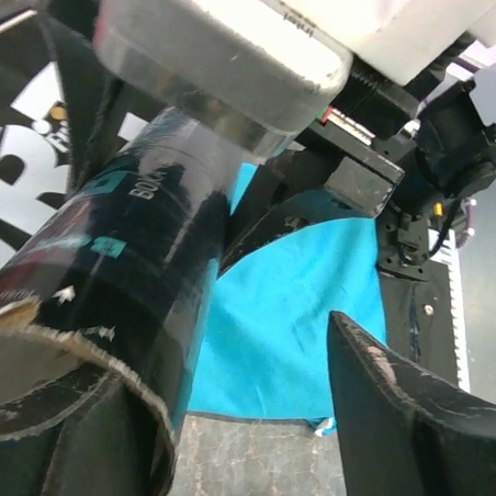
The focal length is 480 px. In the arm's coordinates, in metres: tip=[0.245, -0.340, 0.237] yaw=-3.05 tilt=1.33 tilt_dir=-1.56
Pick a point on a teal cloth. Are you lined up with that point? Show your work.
Teal cloth: pixel (307, 277)
Where the gripper would land if lowered vertically: (143, 413)
Error right in the image: about 0.132 m
Error up in the image: about 0.121 m
Image right, in the arm's axes = (cos(yaw), sin(yaw)) = (cos(-3.05), sin(-3.05)) = (-0.996, -0.091)
Image up, in the arm's axes = (-sin(yaw), cos(yaw)) = (0.091, -0.996)
Move = error right * image right + error up * image up = 0.132 * (-0.996, -0.091) + 0.121 * (0.091, -0.996) = (-0.120, -0.133) m
New position = tip + move = (0.245, -0.340) + (-0.120, -0.133) = (0.125, -0.473) m
Length of the move = sqrt((-0.120)^2 + (-0.133)^2) = 0.179 m
Lined up (within 0.02 m)? 0.179 >= 0.02, so no
